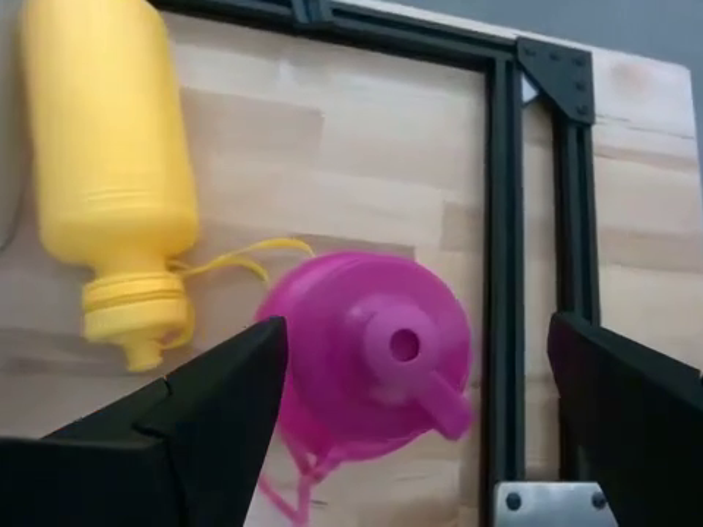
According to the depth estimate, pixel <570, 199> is 31.5cm from the camera.
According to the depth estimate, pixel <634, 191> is 34.2cm from the camera.
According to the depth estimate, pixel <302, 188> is 30.9cm from the camera.
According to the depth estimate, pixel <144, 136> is 23.7cm from the camera.
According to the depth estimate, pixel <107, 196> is 22.2cm from the camera.
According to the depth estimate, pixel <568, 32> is 142.2cm from the camera.
